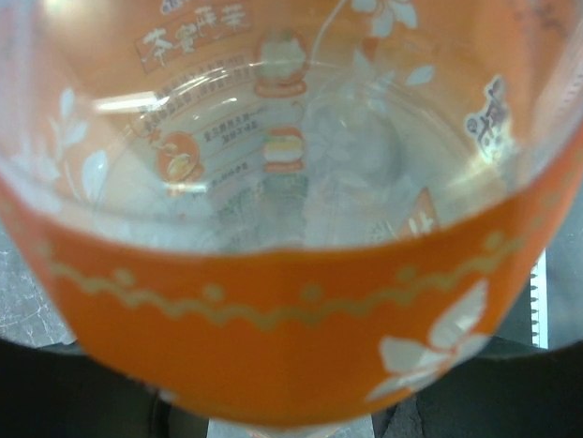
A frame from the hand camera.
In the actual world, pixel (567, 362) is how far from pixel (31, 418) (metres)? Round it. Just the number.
0.05
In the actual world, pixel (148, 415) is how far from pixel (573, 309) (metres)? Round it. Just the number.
0.40
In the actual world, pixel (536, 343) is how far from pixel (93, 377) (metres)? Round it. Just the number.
0.04
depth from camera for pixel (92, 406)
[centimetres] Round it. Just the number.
3
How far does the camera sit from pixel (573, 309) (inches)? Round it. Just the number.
13
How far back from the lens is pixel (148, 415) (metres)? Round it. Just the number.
0.03
